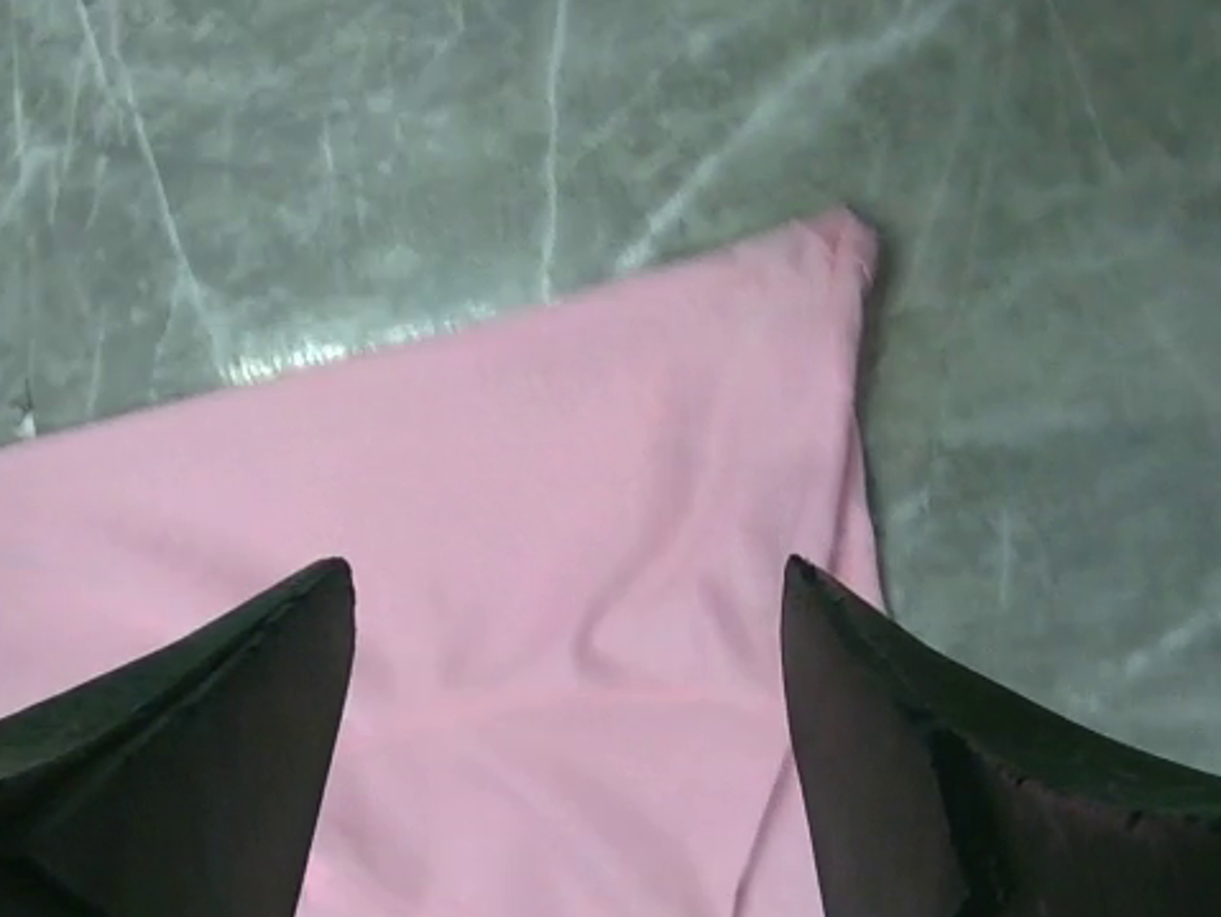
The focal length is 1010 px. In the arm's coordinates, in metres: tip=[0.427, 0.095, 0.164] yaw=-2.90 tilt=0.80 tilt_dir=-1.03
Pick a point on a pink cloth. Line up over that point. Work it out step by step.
Pink cloth: pixel (563, 887)
Where the gripper would land: (735, 465)
Gap right in the picture ≈ -0.054 m
Gap up in the picture ≈ -0.141 m
Picture right, in the arm's axes = (cos(yaw), sin(yaw)) = (cos(-2.90), sin(-2.90)) = (-0.971, -0.239)
Picture up, in the arm's axes = (-sin(yaw), cos(yaw)) = (0.239, -0.971)
Move = gap right × picture right + gap up × picture up = -0.054 × (-0.971, -0.239) + (-0.141) × (0.239, -0.971) = (0.019, 0.150) m
Goal = tip + move = (0.427, 0.095) + (0.019, 0.150) = (0.446, 0.245) m
Length of the move = √(0.019² + 0.150²) = 0.151 m
Lined up before moving (within 0.02 m)? 0.151 ≥ 0.02, so no
